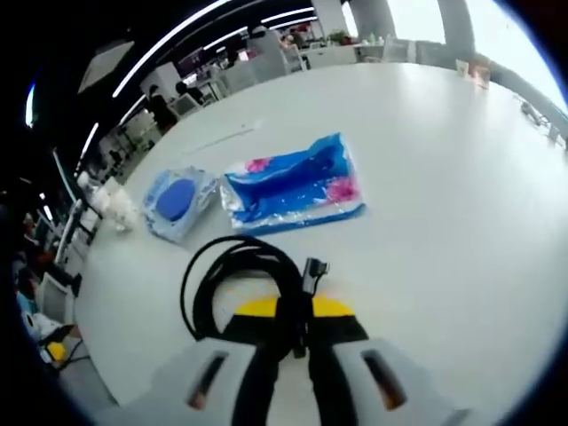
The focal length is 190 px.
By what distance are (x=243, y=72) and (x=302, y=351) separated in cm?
137.0

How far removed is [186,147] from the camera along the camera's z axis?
441 millimetres

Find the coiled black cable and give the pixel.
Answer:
(238, 282)

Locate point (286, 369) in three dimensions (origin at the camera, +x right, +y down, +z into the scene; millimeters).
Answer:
(-4, 108, 97)

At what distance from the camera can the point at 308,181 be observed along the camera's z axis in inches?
7.20

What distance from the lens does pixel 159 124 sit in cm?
255.7

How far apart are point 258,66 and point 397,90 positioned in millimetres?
995

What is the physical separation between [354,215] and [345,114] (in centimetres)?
21.7

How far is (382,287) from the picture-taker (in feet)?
0.38

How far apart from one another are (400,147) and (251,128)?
0.29 meters

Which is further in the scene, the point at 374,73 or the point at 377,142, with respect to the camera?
the point at 374,73

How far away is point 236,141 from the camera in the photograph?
1.094ft

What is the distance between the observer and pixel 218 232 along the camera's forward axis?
0.20 meters

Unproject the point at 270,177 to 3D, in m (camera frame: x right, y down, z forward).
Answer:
(-0.022, -0.037, 0.180)

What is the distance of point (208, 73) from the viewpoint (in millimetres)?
2383

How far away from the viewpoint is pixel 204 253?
0.603 feet

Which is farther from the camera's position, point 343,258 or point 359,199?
point 359,199

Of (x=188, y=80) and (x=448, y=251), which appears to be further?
(x=188, y=80)

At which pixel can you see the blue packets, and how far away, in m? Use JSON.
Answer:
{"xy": [293, 185], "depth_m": 0.184}
